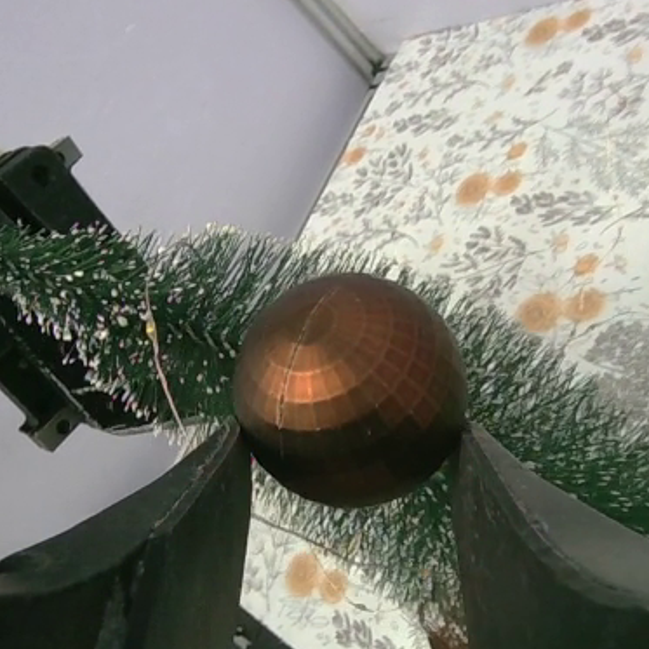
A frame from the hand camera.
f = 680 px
Q: Before I pick it up, is the copper ball ornament at <350, 385> wider than 4 in?
A: no
Q: Camera-to-copper ball ornament at <350, 385> range? Give it in inches.
A: 4.7
